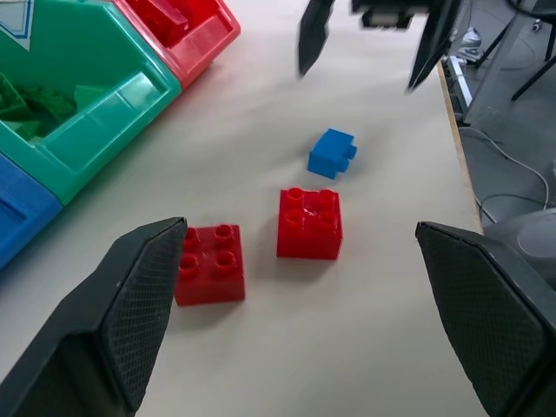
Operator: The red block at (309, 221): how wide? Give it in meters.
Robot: Probably around 0.031 meters.
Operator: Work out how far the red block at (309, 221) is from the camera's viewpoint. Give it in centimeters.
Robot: I'd estimate 17.4 centimeters.
